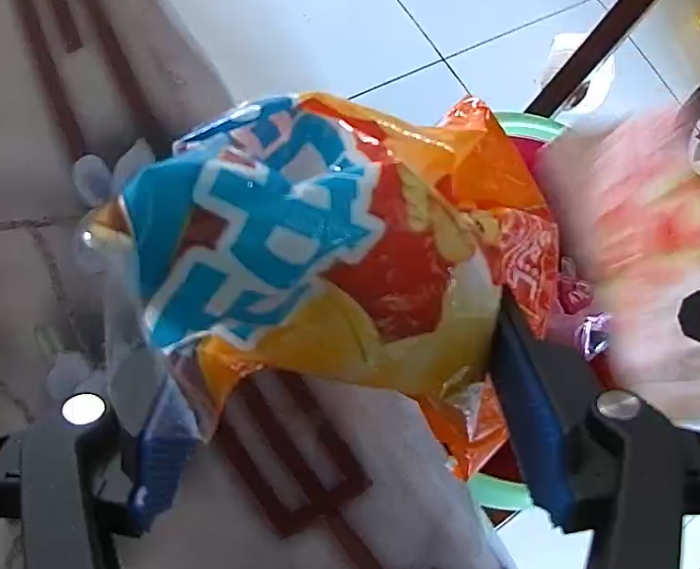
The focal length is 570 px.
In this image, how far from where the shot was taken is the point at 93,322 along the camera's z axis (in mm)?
205

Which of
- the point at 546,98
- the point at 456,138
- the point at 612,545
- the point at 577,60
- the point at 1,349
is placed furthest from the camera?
the point at 546,98

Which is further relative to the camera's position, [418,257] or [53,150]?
[53,150]

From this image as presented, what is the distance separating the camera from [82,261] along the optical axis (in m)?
0.21

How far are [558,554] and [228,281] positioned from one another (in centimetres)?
108.0

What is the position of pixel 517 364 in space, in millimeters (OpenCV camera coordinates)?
(29, 15, 97)

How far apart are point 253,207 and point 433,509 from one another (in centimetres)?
17.0

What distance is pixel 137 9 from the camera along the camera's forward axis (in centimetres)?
24.1

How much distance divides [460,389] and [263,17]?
1168 mm

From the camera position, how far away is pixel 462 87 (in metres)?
1.16

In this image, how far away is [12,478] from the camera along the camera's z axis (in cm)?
7.4

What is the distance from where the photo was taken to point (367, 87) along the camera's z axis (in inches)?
43.68

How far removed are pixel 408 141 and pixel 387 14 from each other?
47.44 inches

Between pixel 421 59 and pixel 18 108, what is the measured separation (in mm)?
1070

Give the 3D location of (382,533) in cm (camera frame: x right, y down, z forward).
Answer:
(1.2, 9.9, 20.7)

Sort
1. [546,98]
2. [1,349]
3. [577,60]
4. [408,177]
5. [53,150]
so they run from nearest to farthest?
1. [408,177]
2. [1,349]
3. [53,150]
4. [577,60]
5. [546,98]

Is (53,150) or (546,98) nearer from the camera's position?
(53,150)

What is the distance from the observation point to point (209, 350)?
9.5 cm

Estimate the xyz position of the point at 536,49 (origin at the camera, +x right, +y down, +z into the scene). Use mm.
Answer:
(456, -552, 1229)

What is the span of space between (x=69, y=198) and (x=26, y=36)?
3.64 inches

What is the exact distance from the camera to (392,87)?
112.2cm

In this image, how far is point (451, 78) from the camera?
1.16m

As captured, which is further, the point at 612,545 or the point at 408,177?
the point at 408,177
